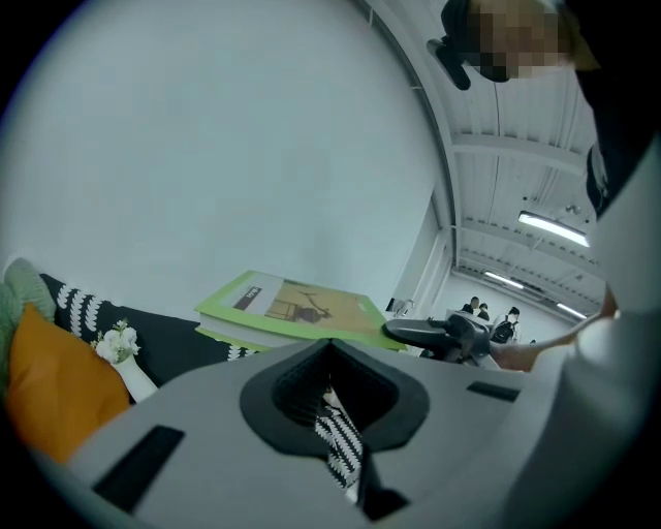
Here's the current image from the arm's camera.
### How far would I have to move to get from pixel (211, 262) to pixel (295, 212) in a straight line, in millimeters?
365 millimeters

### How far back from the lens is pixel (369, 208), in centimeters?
89.0 centimeters

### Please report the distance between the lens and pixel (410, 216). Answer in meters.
1.303 meters

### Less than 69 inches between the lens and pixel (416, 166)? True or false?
true

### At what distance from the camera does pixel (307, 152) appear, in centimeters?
54.8 centimeters

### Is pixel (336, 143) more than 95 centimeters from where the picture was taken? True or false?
false

